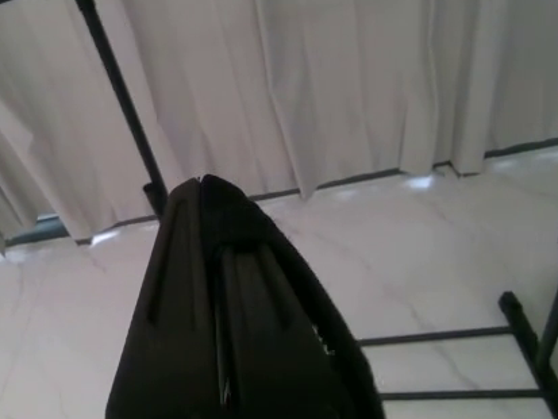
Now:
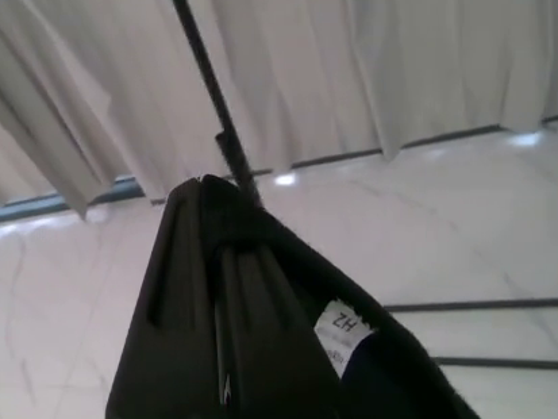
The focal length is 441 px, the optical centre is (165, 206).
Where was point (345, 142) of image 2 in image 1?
[265, 183]
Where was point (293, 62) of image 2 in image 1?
[216, 106]
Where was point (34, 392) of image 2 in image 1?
out of view
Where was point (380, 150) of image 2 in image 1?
[297, 190]
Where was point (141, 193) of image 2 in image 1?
[64, 233]
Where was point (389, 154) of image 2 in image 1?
[306, 194]
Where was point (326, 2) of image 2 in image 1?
[245, 52]
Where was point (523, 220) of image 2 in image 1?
[423, 257]
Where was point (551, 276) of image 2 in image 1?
[449, 309]
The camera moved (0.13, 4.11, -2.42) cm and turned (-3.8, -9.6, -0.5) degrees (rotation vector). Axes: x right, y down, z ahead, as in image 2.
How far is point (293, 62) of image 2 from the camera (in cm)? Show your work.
Same point in image 1: (216, 106)
Lens distortion: small
With the camera's turn undone = (216, 106) rotated by (3.8, 9.6, 0.5) degrees = (296, 71)
Parallax in y = 71 - 62 = 9 px, too small to triangulate
Depth ~ 150.8 cm
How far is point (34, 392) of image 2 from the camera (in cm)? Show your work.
Same point in image 1: out of view, so can't triangulate
Depth ~ 152.7 cm
